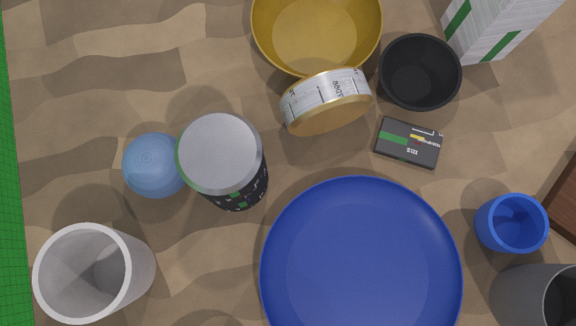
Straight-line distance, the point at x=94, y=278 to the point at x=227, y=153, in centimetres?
21
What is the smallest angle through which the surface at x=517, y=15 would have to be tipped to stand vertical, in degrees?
0
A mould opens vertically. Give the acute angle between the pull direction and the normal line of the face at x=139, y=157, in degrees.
11
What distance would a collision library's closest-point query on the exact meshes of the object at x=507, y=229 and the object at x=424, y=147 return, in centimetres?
6
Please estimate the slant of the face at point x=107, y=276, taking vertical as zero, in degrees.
90
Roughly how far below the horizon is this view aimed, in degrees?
78
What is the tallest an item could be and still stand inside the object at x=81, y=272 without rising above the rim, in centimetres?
8
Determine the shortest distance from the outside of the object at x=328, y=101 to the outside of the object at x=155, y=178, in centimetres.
10
